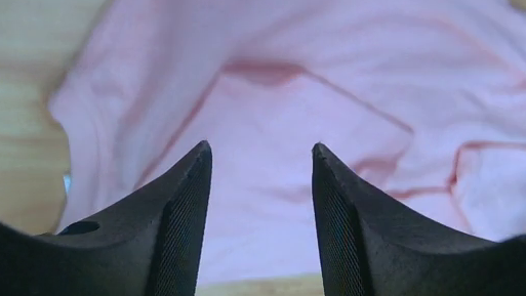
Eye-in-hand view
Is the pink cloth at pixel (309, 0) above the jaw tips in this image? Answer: yes
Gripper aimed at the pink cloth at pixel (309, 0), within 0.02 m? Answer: no
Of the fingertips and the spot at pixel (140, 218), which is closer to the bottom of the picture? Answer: the spot at pixel (140, 218)
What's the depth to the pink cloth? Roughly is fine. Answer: 0.26 m
